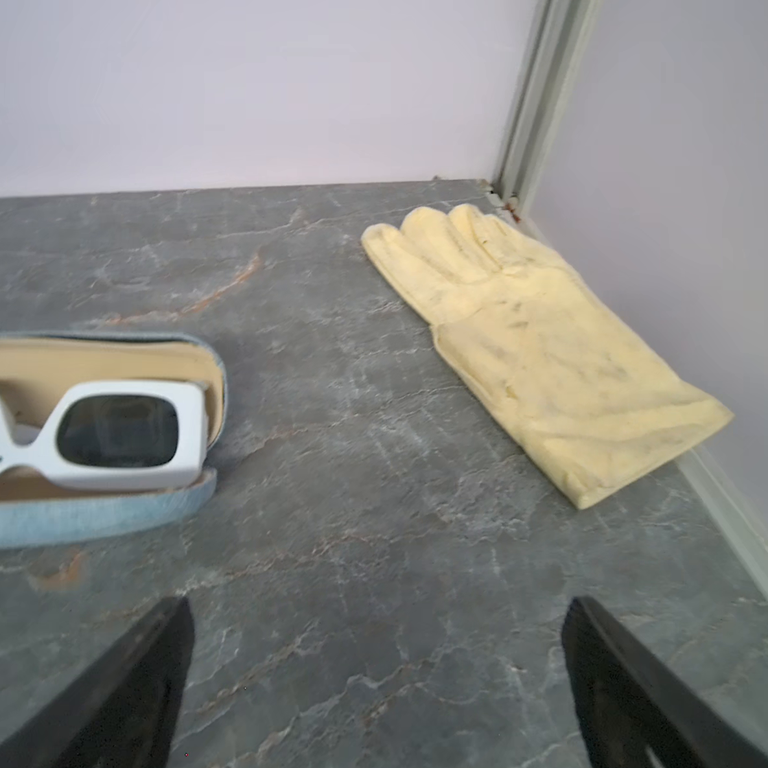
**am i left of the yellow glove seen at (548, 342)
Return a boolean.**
True

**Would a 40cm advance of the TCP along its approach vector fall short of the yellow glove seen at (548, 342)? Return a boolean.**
False

